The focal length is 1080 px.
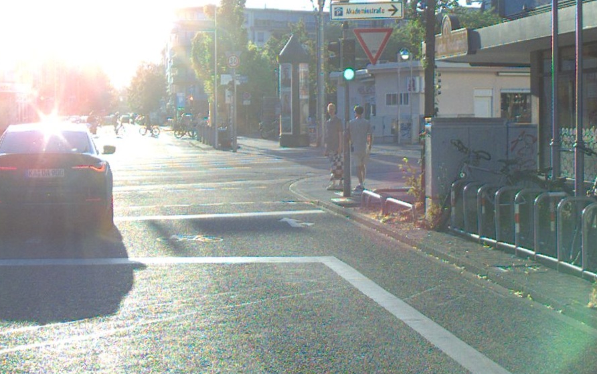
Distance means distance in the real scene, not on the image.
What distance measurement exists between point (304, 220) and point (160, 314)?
28.0ft

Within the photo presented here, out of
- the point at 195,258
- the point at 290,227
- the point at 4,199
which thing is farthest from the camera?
the point at 290,227

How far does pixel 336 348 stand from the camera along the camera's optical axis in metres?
7.54

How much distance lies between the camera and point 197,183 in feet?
88.5

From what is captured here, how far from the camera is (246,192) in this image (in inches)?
929

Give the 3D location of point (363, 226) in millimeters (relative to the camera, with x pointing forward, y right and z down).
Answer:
(16419, 995, 563)

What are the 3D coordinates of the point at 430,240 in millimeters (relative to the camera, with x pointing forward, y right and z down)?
(13779, 1684, 638)

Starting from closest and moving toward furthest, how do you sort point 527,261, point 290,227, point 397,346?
point 397,346
point 527,261
point 290,227

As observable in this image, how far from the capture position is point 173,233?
592 inches

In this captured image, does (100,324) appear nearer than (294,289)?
Yes

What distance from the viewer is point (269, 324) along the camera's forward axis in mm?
8441

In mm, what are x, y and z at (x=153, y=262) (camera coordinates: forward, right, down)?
(12002, -1599, 787)

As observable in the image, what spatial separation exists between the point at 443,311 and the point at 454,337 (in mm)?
1113

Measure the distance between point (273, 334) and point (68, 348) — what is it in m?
1.45

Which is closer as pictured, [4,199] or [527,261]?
[527,261]

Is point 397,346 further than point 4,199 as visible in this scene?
No

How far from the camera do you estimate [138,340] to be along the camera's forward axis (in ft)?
25.5

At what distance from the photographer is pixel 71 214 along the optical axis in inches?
559

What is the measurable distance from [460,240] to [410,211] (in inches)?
132

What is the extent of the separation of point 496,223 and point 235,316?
712 cm

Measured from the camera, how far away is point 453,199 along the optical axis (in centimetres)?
1417

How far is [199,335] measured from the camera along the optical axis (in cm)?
789

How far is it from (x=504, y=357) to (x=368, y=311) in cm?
191
